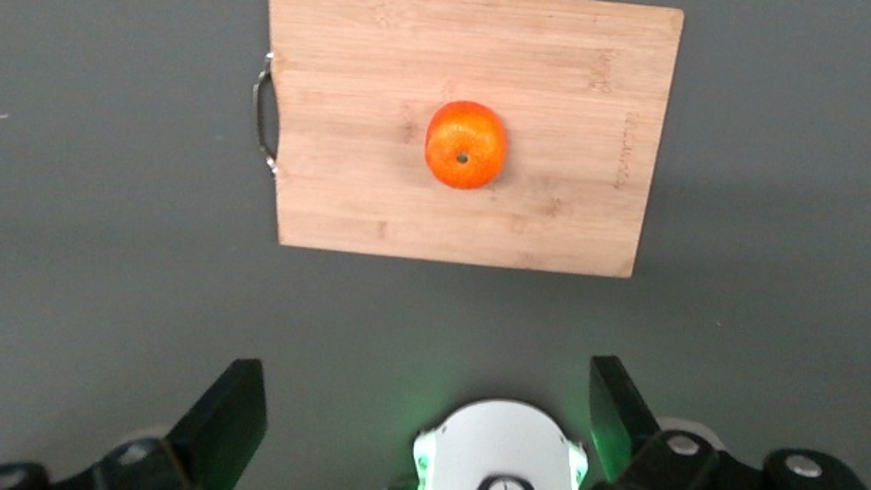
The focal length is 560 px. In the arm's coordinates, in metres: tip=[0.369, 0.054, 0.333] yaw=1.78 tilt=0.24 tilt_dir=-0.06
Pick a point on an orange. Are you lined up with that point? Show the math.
Orange: pixel (464, 141)
Going straight down, the gripper lands at: (473, 153)
Gap right in the image: about -0.006 m
Gap up in the image: about 0.009 m
Image right, in the arm's axes = (cos(yaw), sin(yaw)) = (cos(1.78), sin(1.78)) = (-0.208, 0.978)
Image up, in the arm's axes = (-sin(yaw), cos(yaw)) = (-0.978, -0.208)
Move = gap right * image right + gap up * image up = -0.006 * (-0.208, 0.978) + 0.009 * (-0.978, -0.208) = (-0.008, -0.008) m
New position = tip + move = (0.369, 0.054) + (-0.008, -0.008) = (0.361, 0.046) m
Distance to move = sqrt((-0.008)^2 + (-0.008)^2) = 0.011 m
Lined up (within 0.02 m)? 0.011 < 0.02, so yes
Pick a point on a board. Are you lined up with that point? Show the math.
Board: pixel (371, 55)
Going straight down, the gripper lands at: (473, 153)
Gap right in the image: about -0.085 m
Gap up in the image: about 0.069 m
Image right, in the arm's axes = (cos(yaw), sin(yaw)) = (cos(1.78), sin(1.78)) = (-0.208, 0.978)
Image up, in the arm's axes = (-sin(yaw), cos(yaw)) = (-0.978, -0.208)
Move = gap right * image right + gap up * image up = -0.085 * (-0.208, 0.978) + 0.069 * (-0.978, -0.208) = (-0.050, -0.097) m
New position = tip + move = (0.369, 0.054) + (-0.050, -0.097) = (0.319, -0.043) m
Distance to move = sqrt((-0.050)^2 + (-0.097)^2) = 0.109 m
Lined up (within 0.02 m)? 0.109 >= 0.02, so no
